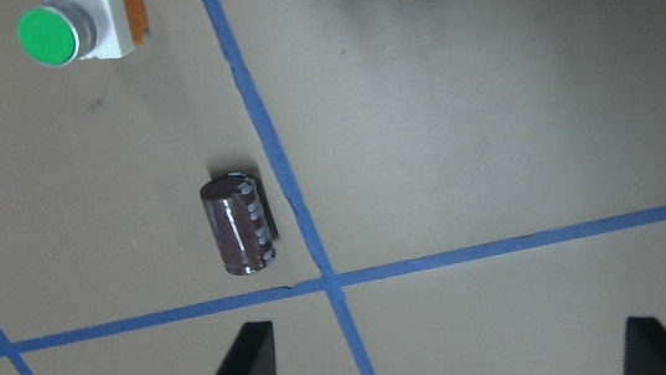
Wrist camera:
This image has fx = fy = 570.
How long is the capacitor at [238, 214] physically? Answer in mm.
56 mm

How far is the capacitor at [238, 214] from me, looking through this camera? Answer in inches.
12.2 in

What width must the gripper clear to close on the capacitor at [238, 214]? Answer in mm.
31 mm

